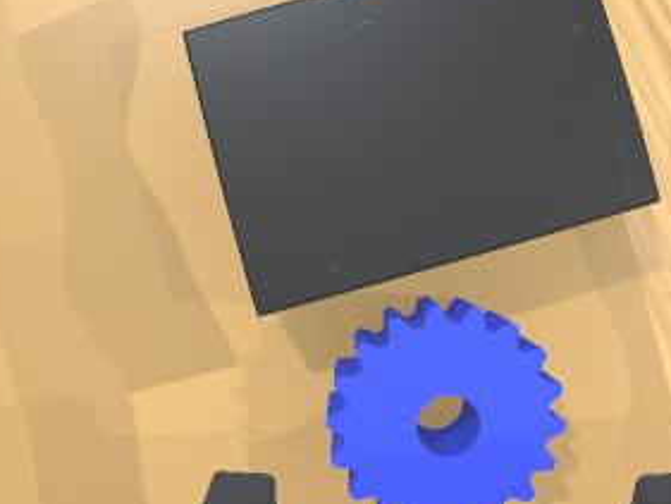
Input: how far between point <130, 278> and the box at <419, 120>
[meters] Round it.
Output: 0.08 m.
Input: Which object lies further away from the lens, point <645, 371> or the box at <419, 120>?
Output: Point <645, 371>.
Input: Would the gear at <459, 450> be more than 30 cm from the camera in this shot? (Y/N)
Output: N.
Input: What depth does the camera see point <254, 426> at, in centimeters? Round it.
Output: 17 cm.
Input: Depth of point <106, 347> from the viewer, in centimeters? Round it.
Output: 17 cm.
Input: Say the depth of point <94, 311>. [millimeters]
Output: 173 mm.
